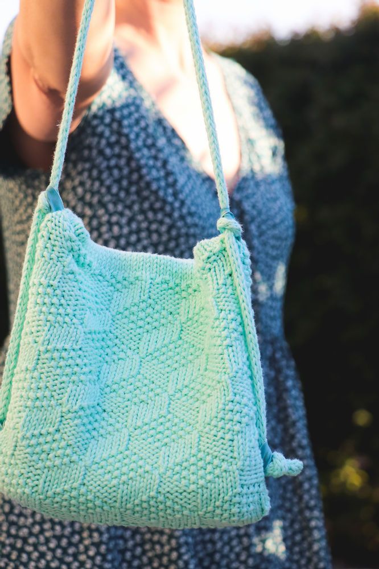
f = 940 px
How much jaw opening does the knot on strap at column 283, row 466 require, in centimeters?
I'd estimate 1.8 centimeters.
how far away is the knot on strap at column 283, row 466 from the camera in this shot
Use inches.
30.8 inches.
